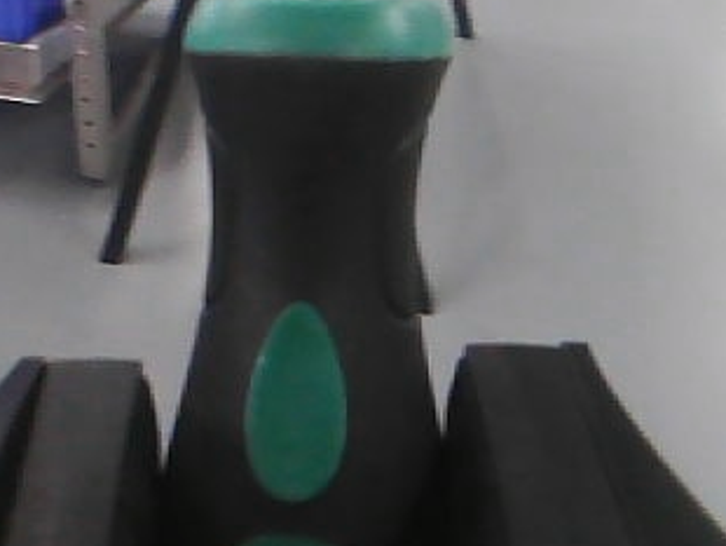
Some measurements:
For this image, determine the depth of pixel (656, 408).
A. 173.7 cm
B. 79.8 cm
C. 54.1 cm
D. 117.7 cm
A. 173.7 cm
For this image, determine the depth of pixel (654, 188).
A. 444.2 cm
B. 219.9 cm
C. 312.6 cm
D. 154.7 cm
B. 219.9 cm
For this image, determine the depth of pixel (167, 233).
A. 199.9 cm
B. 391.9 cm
A. 199.9 cm
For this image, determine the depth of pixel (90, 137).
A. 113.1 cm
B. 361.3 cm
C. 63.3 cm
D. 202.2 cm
D. 202.2 cm
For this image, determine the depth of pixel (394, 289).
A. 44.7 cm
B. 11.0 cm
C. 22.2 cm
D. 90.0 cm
B. 11.0 cm
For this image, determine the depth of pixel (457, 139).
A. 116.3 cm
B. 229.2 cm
B. 229.2 cm
